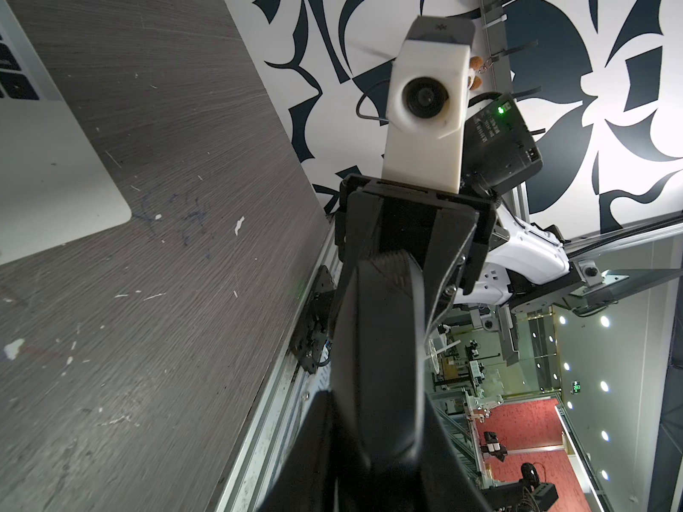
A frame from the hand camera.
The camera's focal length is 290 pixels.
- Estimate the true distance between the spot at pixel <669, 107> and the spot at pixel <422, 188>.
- 0.765 m
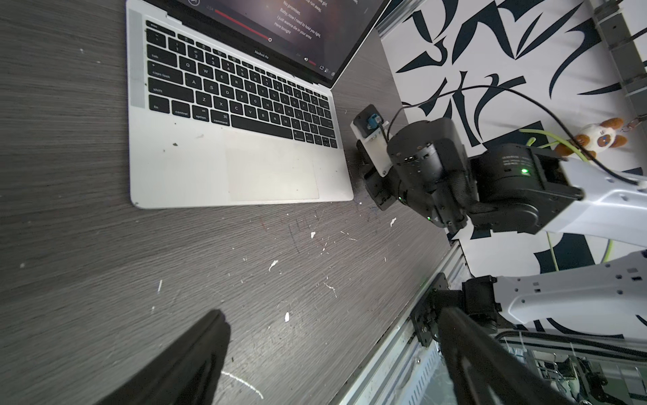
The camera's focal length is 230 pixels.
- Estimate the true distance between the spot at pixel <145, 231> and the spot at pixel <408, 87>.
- 0.824 m
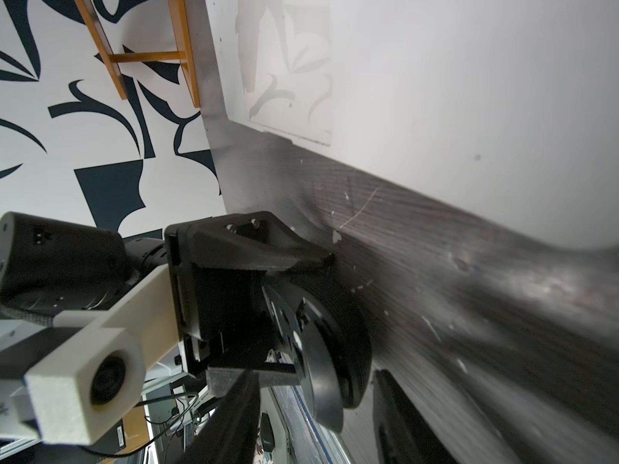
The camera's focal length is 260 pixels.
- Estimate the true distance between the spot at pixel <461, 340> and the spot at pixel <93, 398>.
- 0.137 m
